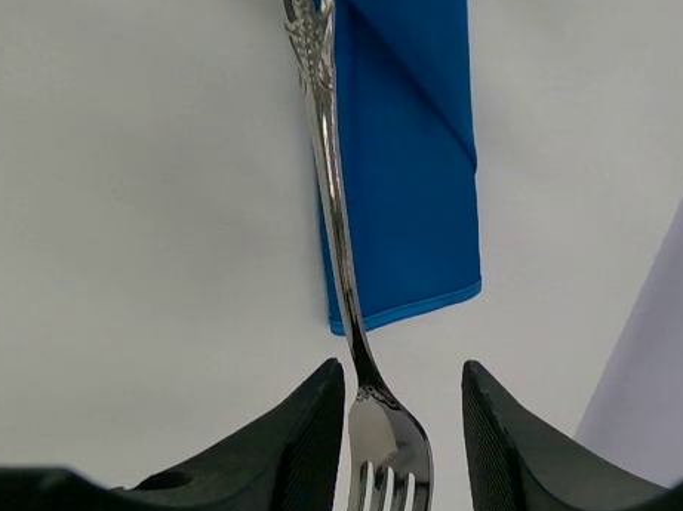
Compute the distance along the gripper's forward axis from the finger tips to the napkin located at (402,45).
approximately 17.5 cm
